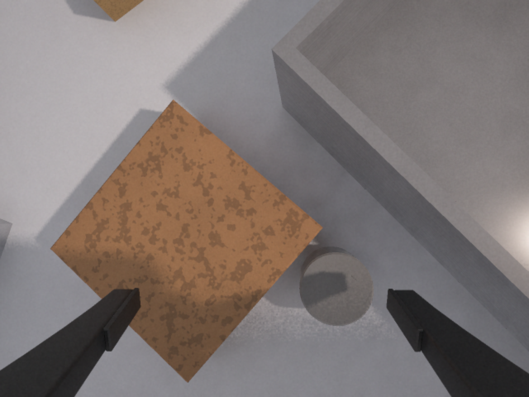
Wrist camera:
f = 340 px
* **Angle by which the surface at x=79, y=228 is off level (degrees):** 0
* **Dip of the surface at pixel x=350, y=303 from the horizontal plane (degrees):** 0
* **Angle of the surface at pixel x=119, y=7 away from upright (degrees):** 0
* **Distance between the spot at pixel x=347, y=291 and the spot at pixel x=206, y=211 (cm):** 7
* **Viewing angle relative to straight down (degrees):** 7
